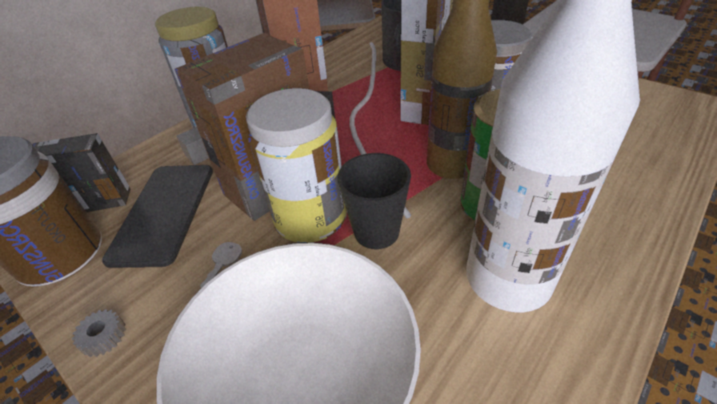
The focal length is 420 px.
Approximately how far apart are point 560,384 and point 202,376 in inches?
10.44

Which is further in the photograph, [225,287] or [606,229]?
[606,229]

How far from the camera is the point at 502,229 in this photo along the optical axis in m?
0.298

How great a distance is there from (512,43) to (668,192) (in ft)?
0.761

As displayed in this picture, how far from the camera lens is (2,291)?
1338 millimetres

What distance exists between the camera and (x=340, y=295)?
0.358 meters

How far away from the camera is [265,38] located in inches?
16.08

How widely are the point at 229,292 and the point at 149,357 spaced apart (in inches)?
3.24

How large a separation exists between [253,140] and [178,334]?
0.533 feet

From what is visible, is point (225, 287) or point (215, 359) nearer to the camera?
point (215, 359)

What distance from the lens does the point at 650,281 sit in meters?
0.364

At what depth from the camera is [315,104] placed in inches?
13.95

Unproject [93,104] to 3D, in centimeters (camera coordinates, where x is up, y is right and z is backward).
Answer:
(18.9, -51.6, -81.0)

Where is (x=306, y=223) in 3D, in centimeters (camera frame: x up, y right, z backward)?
(-2.0, -4.9, -39.4)

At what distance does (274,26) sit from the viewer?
0.511 m

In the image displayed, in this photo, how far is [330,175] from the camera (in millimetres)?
372
